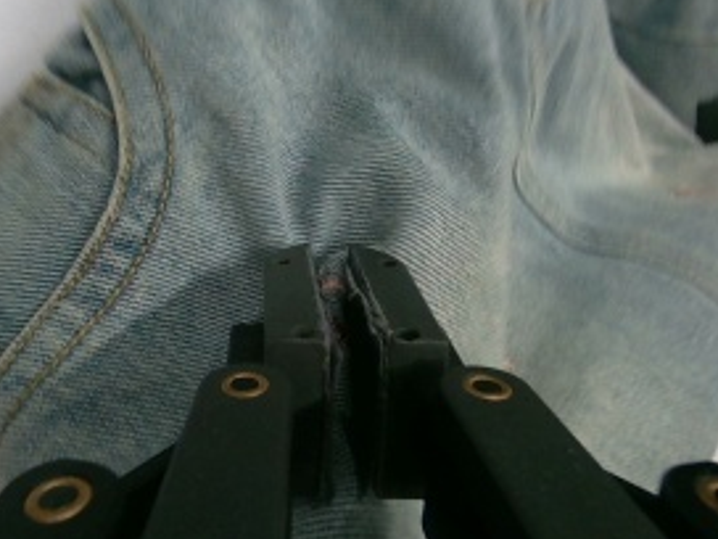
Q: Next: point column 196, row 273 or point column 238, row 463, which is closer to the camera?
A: Point column 238, row 463.
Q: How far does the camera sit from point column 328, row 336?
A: 90 mm.
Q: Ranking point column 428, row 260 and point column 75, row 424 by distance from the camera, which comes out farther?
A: Point column 428, row 260.
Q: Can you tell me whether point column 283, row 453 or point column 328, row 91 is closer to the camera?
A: Point column 283, row 453.
